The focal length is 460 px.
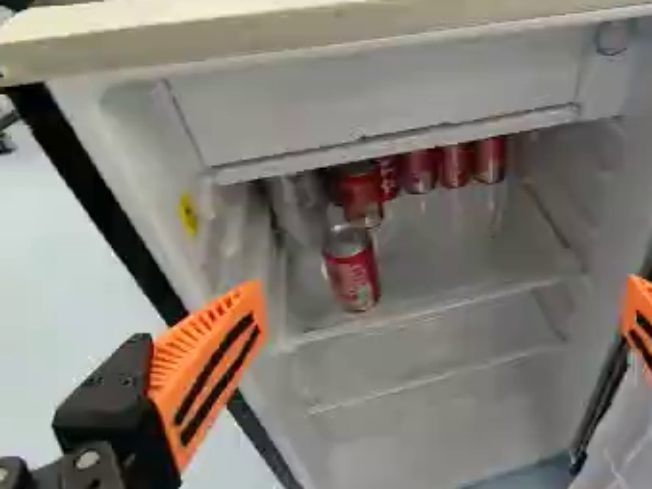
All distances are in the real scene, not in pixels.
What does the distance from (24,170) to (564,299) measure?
1.770 meters

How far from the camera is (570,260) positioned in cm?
55.8

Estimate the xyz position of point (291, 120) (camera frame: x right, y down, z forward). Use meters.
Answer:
(-0.026, -0.097, 0.370)

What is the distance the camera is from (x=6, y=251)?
1.465 m

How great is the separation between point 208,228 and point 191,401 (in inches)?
10.93

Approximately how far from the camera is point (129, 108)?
1.009ft

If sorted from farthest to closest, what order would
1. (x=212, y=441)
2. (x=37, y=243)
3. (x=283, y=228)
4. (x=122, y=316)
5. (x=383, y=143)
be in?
(x=37, y=243) → (x=122, y=316) → (x=212, y=441) → (x=283, y=228) → (x=383, y=143)

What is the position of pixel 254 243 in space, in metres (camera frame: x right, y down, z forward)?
(-0.074, -0.002, 0.548)

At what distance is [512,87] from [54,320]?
1203 mm

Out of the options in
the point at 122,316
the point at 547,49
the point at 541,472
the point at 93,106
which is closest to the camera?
the point at 93,106

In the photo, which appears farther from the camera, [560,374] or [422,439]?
[422,439]

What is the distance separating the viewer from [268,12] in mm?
229

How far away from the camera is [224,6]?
0.784ft

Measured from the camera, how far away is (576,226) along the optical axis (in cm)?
53.2

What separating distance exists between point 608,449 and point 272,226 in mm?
503

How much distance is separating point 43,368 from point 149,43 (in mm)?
1088

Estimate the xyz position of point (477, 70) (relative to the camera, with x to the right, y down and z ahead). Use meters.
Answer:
(0.120, -0.140, 0.343)

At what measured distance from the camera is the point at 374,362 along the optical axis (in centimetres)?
69.5

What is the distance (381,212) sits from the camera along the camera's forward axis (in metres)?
0.670

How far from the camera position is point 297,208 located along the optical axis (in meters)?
0.609

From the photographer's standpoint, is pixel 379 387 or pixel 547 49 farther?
pixel 379 387

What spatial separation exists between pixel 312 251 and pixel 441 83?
1.153 ft

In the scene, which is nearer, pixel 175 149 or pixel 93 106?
pixel 93 106
